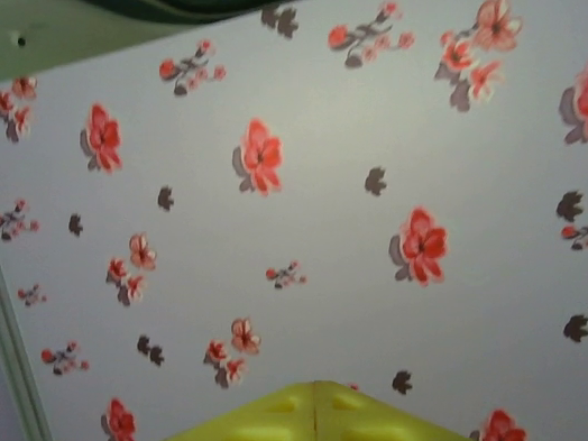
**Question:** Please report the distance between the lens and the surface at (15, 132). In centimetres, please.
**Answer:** 83.4 cm.

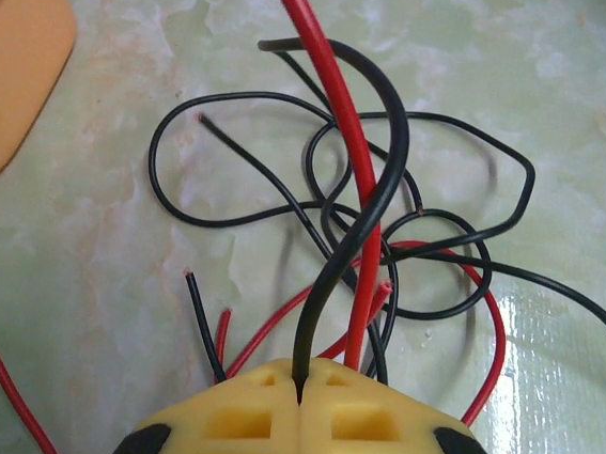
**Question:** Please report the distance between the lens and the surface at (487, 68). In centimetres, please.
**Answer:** 22.2 cm.

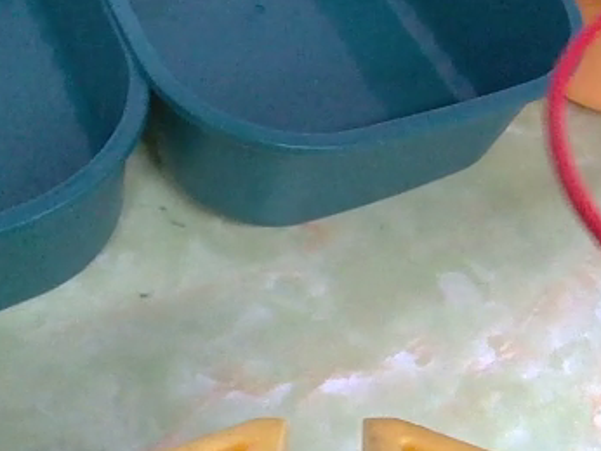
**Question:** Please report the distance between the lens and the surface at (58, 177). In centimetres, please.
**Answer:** 24.2 cm.

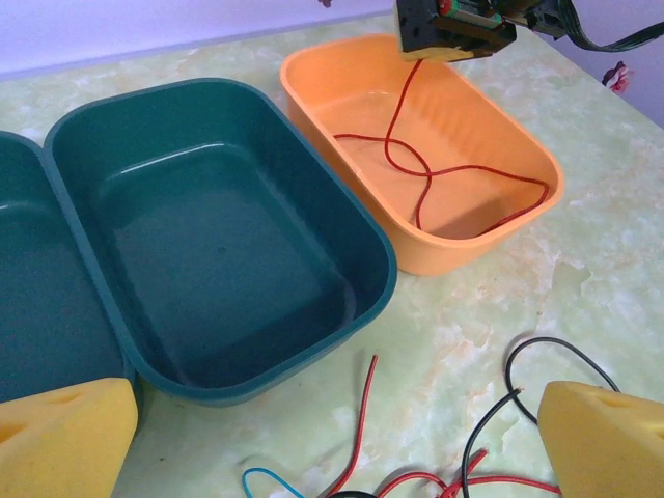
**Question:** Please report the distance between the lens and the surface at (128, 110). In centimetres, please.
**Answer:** 30.8 cm.

